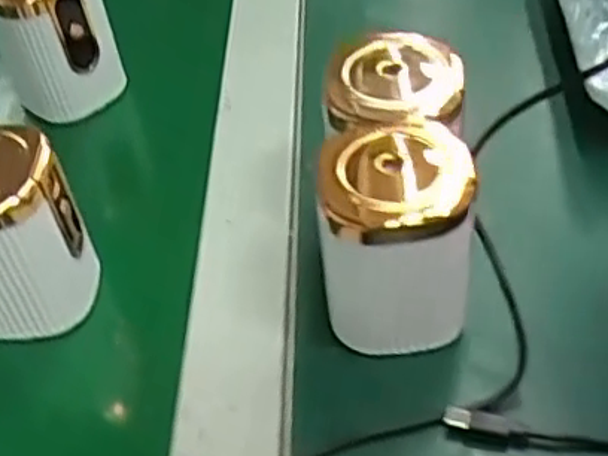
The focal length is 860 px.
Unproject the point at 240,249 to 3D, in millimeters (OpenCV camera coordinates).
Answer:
(-28, 10, 378)

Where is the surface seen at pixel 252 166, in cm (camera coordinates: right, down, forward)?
(-2.5, -2.9, 42.0)

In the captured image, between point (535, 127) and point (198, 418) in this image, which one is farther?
point (535, 127)

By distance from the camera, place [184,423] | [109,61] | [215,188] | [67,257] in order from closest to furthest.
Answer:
[184,423]
[67,257]
[215,188]
[109,61]

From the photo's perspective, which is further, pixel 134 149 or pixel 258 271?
pixel 134 149

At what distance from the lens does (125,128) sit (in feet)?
1.636

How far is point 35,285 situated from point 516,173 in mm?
219

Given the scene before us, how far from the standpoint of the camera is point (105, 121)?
484 mm

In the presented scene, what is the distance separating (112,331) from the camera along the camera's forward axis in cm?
40.4

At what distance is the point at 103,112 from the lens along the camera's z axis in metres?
0.478

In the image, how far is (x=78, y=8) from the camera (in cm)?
43.7

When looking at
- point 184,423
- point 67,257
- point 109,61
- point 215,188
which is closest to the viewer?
point 184,423

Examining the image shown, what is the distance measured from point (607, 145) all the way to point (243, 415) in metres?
0.207

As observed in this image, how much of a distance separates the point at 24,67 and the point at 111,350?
0.154 meters

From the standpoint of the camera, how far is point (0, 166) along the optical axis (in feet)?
1.089

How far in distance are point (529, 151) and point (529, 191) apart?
0.023 meters

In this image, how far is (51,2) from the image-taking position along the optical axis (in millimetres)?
427

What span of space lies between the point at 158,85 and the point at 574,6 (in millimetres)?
343

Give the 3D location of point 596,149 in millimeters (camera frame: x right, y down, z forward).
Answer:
(132, -35, 393)

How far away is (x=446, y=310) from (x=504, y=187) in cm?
7.4

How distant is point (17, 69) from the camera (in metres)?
0.455

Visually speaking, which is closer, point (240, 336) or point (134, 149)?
point (240, 336)

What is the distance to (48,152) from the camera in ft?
1.099
